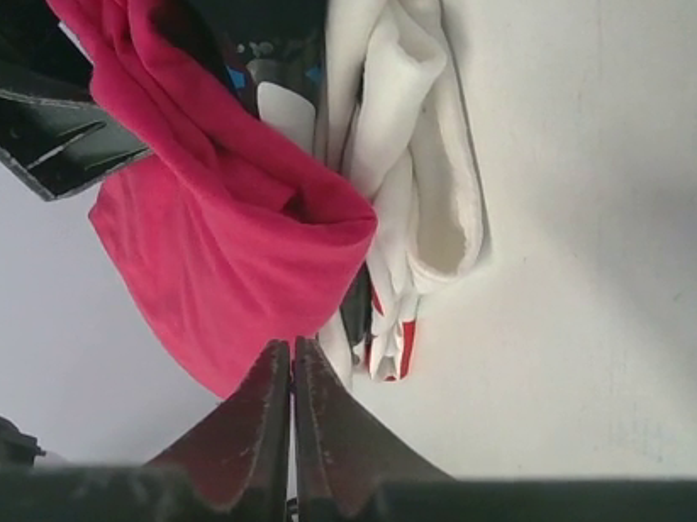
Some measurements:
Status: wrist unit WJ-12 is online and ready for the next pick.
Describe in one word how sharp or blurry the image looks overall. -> Soft
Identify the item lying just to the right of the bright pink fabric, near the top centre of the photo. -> It is a folded piece of white cloth.
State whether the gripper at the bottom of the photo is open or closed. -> Closed, or nearly closed
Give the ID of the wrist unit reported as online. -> WJ-12
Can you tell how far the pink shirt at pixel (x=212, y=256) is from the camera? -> 9.8 inches
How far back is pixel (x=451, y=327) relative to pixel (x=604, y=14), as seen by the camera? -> 5.4 inches
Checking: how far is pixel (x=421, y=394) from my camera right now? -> 13.6 inches
